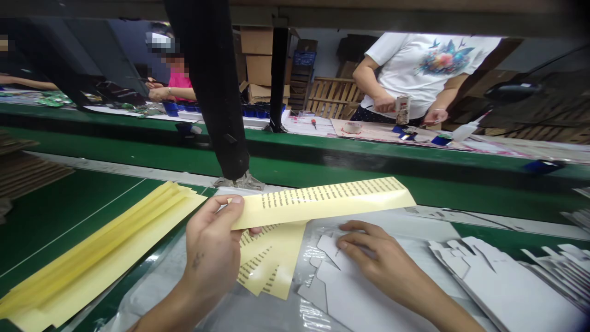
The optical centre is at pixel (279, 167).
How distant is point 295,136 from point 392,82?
602 millimetres

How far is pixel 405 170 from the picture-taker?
1.531 feet

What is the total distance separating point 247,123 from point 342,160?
48.1 centimetres

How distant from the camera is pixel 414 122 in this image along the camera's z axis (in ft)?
2.708

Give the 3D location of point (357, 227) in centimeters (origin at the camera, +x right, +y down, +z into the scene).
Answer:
(13.7, 14.0, 25.6)

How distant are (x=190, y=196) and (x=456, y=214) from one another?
60.1 cm

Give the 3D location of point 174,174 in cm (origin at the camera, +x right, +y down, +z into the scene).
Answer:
(-28.5, 2.8, 39.3)

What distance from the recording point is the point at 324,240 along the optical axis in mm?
256

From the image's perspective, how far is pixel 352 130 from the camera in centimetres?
69.0

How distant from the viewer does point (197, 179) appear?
14.98 inches

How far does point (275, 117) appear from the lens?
0.603 m

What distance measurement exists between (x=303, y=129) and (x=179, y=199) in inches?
24.26

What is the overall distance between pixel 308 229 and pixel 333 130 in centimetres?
62.9

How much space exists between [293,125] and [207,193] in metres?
0.588

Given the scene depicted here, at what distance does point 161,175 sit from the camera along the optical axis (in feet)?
1.246

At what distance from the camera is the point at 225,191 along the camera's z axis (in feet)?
1.105

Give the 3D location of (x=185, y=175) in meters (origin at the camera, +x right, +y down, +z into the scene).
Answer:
(-0.256, 0.031, 0.393)

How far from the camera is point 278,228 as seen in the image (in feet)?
0.870
